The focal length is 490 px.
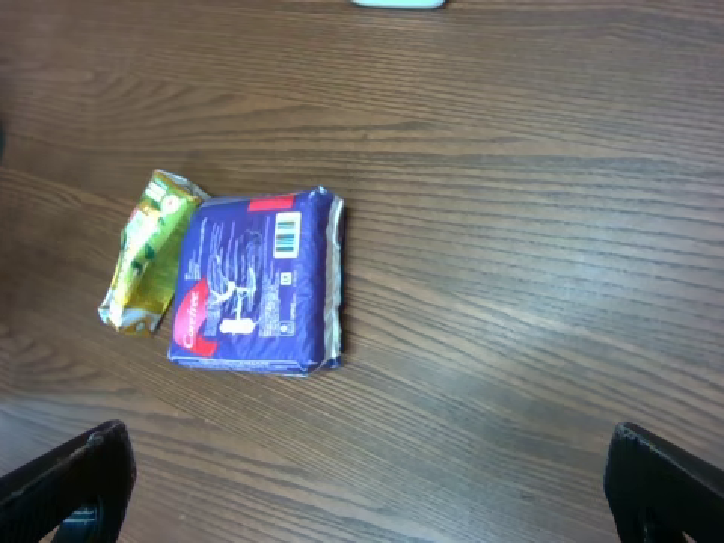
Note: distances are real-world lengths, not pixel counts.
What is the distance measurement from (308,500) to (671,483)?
34.2cm

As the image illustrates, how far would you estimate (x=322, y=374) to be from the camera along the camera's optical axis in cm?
38.1

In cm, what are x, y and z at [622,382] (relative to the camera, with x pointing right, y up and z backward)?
(16.5, -7.0, -30.8)

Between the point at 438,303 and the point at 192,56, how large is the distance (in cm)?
33.5

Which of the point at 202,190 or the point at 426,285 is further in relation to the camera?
the point at 202,190

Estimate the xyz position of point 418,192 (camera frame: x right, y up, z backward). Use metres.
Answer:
(0.043, 0.060, -0.370)

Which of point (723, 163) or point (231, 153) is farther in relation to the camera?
point (231, 153)

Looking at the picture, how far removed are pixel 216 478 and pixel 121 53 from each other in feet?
1.401

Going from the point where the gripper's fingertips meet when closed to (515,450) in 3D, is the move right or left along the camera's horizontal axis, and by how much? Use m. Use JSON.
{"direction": "right", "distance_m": 0.102}

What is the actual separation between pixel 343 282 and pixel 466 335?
103 mm

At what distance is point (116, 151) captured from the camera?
0.487 m

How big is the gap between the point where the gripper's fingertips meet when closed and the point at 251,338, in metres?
0.254

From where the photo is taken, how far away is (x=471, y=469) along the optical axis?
0.334 m

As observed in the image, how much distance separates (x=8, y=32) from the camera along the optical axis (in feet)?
1.876

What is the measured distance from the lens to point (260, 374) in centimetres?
40.1

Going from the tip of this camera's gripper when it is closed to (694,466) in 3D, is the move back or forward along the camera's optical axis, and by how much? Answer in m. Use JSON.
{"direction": "back", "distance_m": 0.023}

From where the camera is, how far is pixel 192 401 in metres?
0.421

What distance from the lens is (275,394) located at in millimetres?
394

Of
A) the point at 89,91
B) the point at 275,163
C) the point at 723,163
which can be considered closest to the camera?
the point at 723,163

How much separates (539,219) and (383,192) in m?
0.117

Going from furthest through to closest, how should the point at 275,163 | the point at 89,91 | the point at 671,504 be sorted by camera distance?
the point at 89,91
the point at 275,163
the point at 671,504

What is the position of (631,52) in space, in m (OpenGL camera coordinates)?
(0.183, 0.149, -0.328)

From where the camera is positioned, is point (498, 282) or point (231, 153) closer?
point (498, 282)

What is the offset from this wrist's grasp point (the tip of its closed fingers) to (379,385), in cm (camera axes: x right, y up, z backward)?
(1.2, -5.0, -26.9)

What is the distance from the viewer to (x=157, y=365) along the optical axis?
0.438 metres

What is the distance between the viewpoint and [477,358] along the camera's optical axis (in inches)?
13.42
